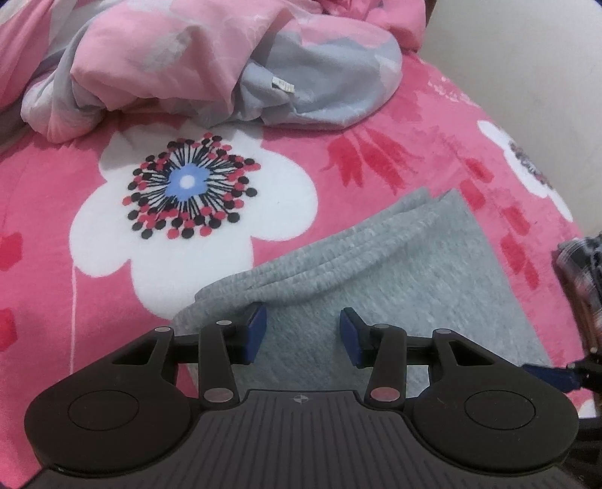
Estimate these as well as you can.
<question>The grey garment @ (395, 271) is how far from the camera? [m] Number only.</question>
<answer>0.167</answer>
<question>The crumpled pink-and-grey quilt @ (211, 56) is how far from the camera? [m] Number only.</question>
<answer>0.190</answer>
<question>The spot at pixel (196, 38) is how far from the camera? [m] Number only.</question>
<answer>0.171</answer>
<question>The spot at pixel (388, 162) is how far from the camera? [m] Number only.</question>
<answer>0.299</answer>
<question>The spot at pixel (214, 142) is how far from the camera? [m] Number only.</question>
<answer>0.266</answer>
